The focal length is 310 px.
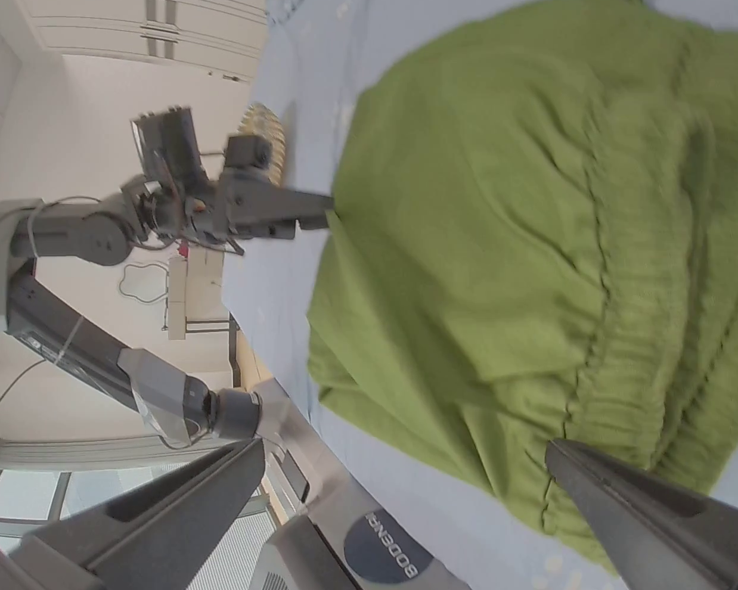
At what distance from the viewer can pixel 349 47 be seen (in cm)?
34.4

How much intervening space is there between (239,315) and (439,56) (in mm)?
763

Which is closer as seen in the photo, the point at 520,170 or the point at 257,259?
the point at 520,170

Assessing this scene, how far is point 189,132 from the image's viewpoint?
0.235m

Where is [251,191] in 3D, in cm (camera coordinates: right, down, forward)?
(-9.1, -7.9, 22.5)

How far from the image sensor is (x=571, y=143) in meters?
0.110

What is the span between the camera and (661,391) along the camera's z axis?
3.34 inches

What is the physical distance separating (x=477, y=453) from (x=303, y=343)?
0.987 ft

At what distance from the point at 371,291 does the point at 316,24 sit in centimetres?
61.7

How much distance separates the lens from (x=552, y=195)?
0.121m

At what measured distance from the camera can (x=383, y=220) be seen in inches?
8.36

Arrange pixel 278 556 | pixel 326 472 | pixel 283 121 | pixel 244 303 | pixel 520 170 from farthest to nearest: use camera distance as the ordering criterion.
pixel 244 303, pixel 283 121, pixel 326 472, pixel 278 556, pixel 520 170

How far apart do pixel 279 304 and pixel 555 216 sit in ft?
1.441

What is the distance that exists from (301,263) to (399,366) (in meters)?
0.290

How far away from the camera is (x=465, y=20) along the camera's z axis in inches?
7.11

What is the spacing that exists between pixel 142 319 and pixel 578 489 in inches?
147.46

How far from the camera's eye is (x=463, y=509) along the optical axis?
0.174 meters

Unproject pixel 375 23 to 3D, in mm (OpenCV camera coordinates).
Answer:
(1, -319, 292)

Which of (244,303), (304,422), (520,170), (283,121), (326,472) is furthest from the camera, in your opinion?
(244,303)

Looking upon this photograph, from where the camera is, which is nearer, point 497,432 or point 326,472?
point 497,432

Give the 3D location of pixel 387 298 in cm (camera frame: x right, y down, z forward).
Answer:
(1.1, 0.2, 18.5)

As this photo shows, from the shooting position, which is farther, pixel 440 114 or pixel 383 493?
pixel 383 493

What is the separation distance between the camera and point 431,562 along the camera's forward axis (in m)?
0.192
